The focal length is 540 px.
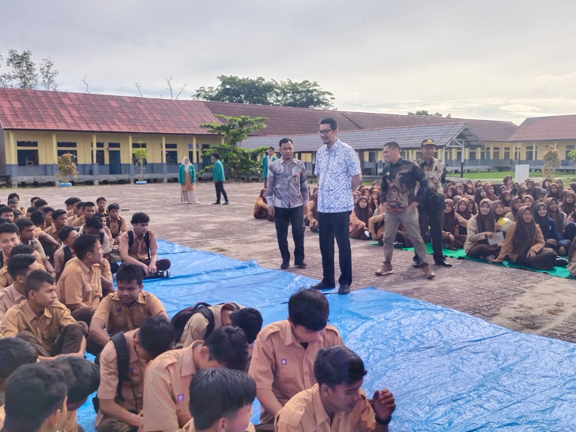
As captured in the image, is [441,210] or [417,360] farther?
[441,210]

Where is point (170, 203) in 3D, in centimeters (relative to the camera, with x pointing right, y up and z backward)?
(-382, 41, -1793)

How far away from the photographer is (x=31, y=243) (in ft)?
19.1

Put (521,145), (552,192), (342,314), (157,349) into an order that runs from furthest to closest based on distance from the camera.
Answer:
(521,145) → (552,192) → (342,314) → (157,349)

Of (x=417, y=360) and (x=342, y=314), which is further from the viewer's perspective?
(x=342, y=314)

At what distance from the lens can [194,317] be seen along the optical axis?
10.1 feet

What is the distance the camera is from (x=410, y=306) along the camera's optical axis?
211 inches

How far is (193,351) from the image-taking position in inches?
99.5

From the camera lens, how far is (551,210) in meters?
8.12

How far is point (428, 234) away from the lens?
9120 mm

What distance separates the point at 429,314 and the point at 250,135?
32203 mm

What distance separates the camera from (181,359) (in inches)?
99.3

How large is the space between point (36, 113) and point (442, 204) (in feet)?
86.8

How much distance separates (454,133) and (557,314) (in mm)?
21813

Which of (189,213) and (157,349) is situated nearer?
(157,349)

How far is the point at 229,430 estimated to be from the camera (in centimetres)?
204

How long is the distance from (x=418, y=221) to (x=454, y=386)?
153 inches

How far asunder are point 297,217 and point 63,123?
969 inches

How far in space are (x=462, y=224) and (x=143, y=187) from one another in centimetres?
2019

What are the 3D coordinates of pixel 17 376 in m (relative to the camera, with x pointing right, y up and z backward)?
(-1.07, -0.63, -2.20)

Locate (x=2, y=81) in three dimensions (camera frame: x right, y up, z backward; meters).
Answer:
(-21.60, 10.19, -42.27)

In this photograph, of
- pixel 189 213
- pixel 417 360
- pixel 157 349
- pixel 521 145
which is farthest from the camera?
pixel 521 145

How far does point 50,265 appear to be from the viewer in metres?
5.49
